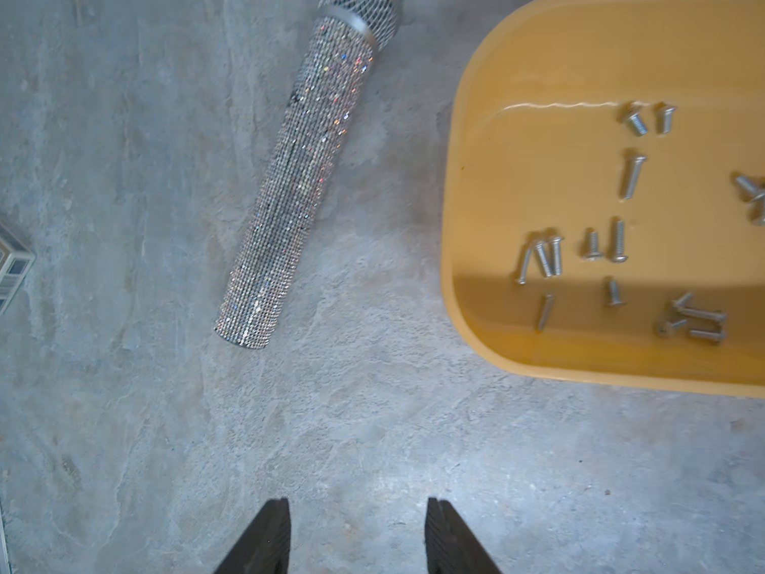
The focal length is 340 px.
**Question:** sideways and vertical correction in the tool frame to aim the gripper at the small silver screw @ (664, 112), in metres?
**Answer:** The gripper should go 0.176m to the right and 0.097m up.

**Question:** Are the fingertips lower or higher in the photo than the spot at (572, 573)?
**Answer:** In the photo, the fingertips appear higher than the spot at (572, 573).

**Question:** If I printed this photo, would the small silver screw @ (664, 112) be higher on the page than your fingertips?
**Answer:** Yes.

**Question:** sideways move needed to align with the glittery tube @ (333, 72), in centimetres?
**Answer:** 1.5cm to the left.

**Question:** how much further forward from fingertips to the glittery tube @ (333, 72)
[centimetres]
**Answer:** Still 16.4cm.

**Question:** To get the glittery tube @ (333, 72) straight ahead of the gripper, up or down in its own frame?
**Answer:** In the gripper's own frame, the vertical direction toward the glittery tube @ (333, 72) is up.

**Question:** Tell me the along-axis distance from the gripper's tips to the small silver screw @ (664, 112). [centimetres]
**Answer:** Roughly 16.3cm.

